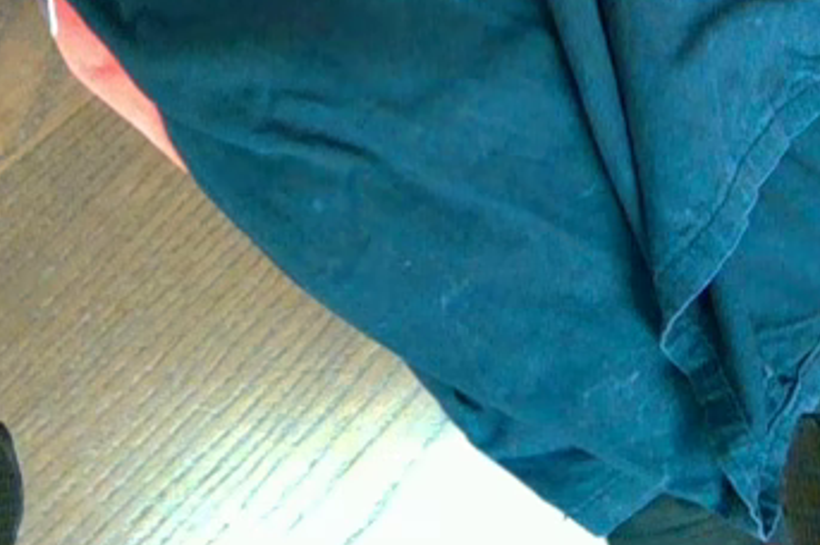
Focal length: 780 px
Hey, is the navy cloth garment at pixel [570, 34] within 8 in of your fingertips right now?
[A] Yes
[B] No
A

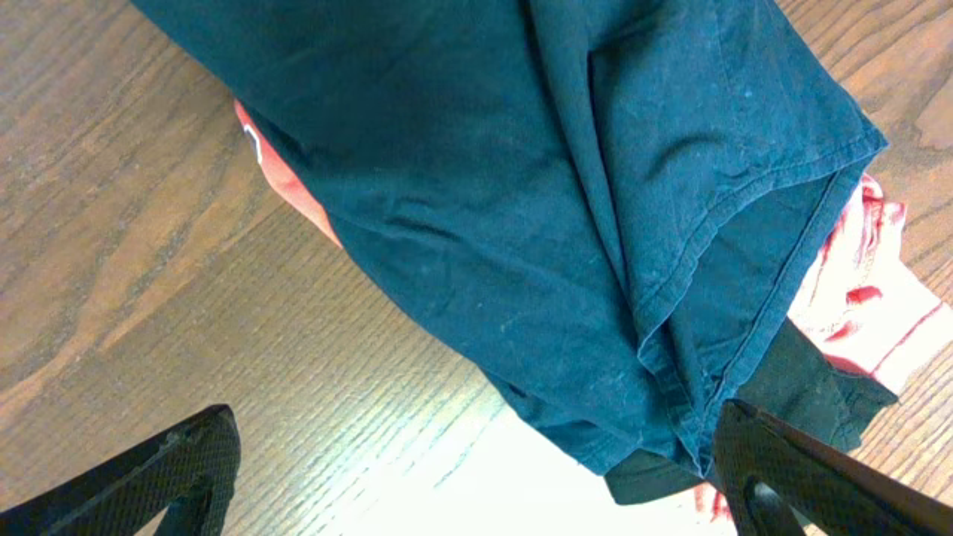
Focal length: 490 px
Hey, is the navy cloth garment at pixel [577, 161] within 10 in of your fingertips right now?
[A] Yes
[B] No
A

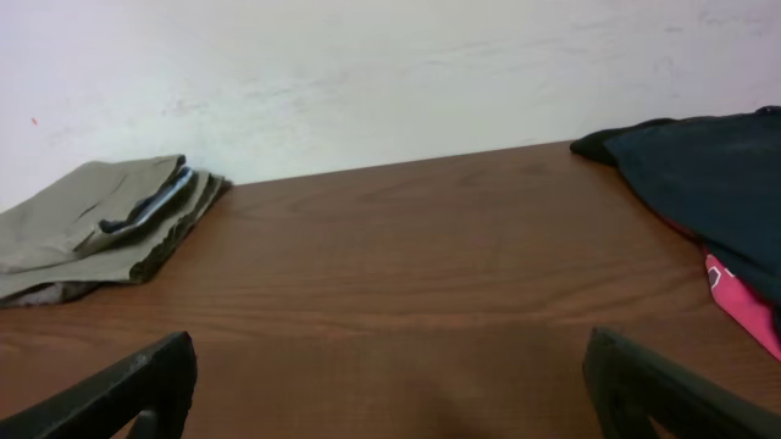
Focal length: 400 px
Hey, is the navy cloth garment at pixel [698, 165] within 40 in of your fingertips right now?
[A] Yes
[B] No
A

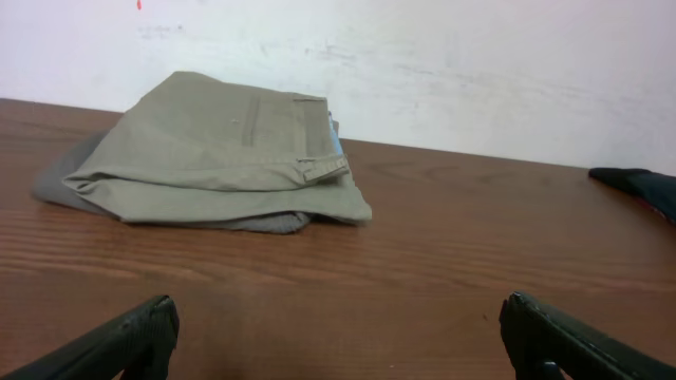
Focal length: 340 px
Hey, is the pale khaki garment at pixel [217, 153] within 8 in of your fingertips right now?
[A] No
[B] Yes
A

